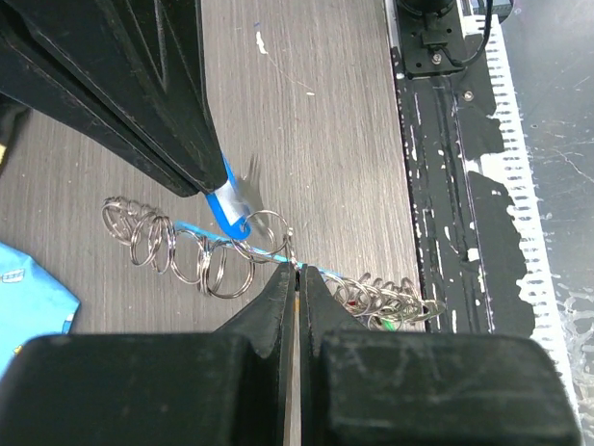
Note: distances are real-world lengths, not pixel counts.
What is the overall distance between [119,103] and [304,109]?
0.362 metres

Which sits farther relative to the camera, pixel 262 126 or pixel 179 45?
pixel 262 126

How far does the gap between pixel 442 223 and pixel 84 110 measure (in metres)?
0.366

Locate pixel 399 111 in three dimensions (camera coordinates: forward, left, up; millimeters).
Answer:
(426, -115, 126)

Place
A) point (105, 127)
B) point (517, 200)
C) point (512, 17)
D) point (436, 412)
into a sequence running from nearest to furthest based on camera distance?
point (436, 412) < point (105, 127) < point (517, 200) < point (512, 17)

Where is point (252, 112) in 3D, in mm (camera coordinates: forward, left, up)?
(436, 51, 127)

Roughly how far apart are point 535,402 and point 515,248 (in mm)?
407

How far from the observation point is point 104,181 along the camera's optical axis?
0.430 meters

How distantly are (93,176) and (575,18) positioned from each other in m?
0.583

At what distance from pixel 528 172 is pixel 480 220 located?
7.4 centimetres

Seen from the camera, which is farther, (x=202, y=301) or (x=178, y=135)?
(x=202, y=301)

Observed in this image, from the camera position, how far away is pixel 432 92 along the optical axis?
1.395 ft

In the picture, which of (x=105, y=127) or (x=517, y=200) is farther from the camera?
(x=517, y=200)

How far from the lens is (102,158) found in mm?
436

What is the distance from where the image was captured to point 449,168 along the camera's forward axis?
1.334 feet

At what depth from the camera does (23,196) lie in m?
0.433

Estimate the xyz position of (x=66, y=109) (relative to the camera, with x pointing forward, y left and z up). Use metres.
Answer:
(0.089, 0.054, 0.027)

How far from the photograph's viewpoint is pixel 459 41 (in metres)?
0.428

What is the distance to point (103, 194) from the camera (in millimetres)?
427

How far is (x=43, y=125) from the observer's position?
0.450 metres

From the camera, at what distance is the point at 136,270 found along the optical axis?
16.02 inches

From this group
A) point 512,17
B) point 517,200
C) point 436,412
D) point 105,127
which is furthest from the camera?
point 512,17

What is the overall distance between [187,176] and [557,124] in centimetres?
44.0
